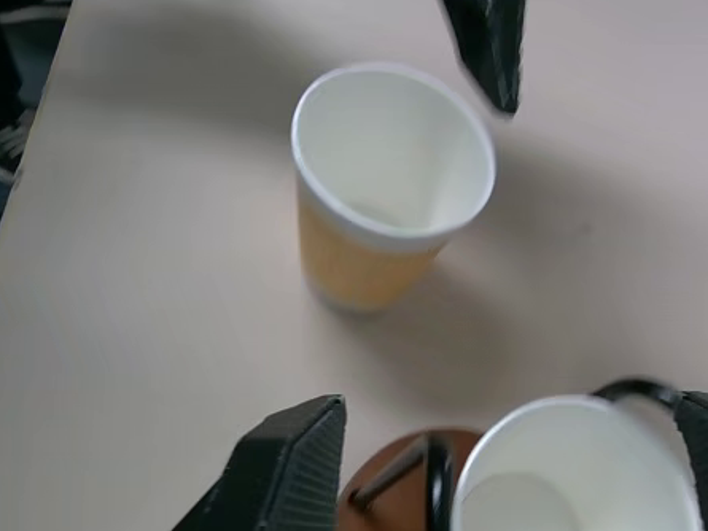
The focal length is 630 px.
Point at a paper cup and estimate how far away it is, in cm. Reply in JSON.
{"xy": [395, 156], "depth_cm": 26.5}
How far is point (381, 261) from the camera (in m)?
0.236
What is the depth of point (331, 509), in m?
0.094
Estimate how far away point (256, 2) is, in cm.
33.0
